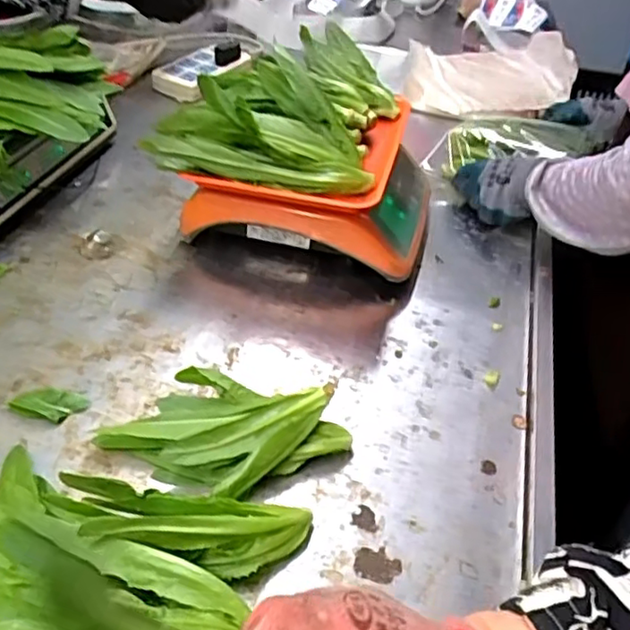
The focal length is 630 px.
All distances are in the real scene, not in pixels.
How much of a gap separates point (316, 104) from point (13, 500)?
1.552 feet

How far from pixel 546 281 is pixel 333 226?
10.35 inches

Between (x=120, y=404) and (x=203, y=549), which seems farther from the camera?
(x=120, y=404)

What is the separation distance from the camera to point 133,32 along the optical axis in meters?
1.253

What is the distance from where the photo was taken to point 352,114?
2.369ft

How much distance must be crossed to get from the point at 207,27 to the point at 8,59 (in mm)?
749

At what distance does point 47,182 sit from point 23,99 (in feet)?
0.319

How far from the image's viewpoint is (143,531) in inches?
18.12

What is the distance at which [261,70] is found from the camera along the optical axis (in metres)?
0.718

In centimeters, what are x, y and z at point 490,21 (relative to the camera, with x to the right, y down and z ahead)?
(34.3, -57.2, 122.4)

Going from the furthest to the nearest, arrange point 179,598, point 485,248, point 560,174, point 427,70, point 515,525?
point 427,70 > point 485,248 > point 560,174 > point 515,525 > point 179,598

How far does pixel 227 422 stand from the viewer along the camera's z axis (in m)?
0.550

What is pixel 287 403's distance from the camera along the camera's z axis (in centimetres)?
56.0

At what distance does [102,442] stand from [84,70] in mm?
488

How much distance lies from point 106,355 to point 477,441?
37.8 cm

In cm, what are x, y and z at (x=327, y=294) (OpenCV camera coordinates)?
(1.5, -2.4, 74.5)

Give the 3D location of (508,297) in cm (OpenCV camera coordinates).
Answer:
(23.1, -2.1, 74.8)

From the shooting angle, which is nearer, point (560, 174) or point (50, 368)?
point (50, 368)

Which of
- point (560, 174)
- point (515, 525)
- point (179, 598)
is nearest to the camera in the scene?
point (179, 598)

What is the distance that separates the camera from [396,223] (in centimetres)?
76.1

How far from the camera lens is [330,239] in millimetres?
716

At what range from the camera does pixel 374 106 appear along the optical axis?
2.614 feet
